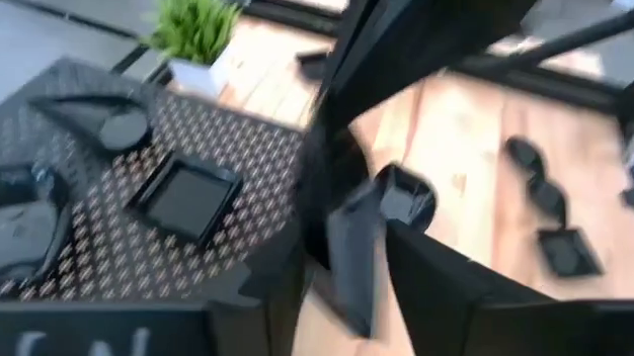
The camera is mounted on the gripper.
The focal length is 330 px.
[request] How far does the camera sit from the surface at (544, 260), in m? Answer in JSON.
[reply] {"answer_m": 0.404}
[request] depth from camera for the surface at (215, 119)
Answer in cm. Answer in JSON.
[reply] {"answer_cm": 31.0}
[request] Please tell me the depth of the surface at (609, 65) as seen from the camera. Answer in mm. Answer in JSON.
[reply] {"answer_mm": 633}
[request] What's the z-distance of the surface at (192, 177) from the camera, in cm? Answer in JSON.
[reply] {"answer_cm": 25.4}
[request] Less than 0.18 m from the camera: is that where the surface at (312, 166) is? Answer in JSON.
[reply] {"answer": true}
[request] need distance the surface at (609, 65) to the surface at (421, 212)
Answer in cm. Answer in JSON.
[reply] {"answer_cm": 56.4}
